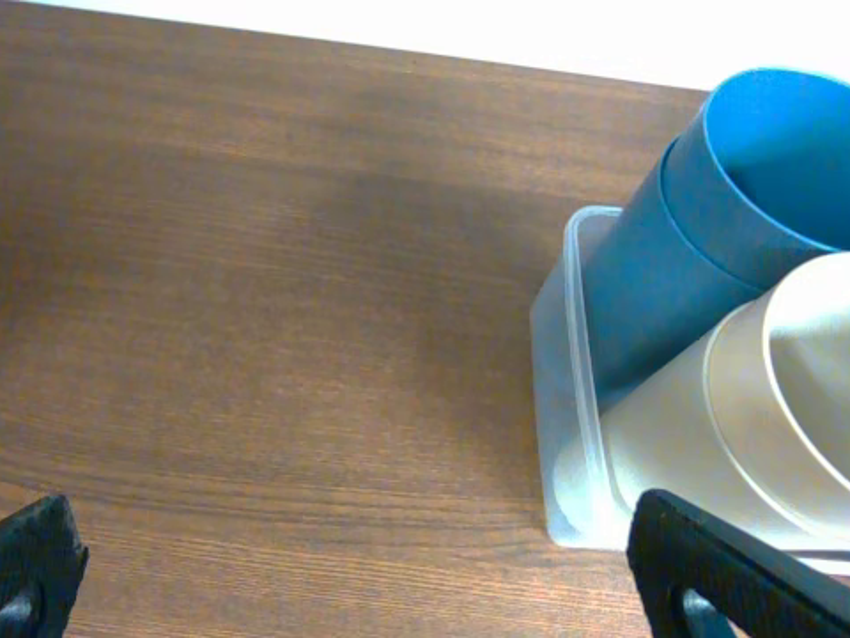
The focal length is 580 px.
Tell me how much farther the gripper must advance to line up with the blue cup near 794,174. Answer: About 7.7 in, forward only.
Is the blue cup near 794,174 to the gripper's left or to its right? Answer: The blue cup near 794,174? right.
